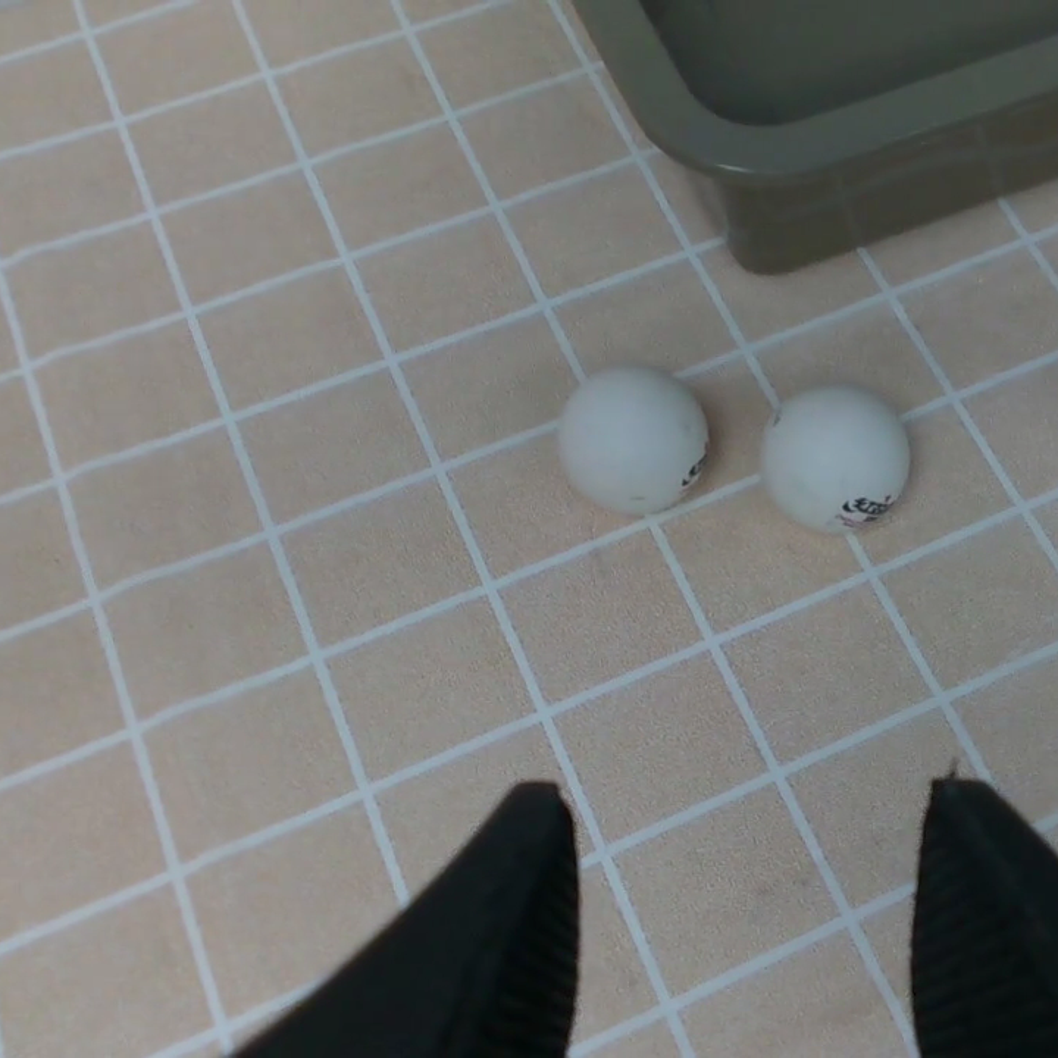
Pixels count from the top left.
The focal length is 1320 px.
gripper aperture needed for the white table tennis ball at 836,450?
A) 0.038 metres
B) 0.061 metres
A)
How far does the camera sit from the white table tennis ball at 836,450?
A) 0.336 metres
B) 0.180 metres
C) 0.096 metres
A)
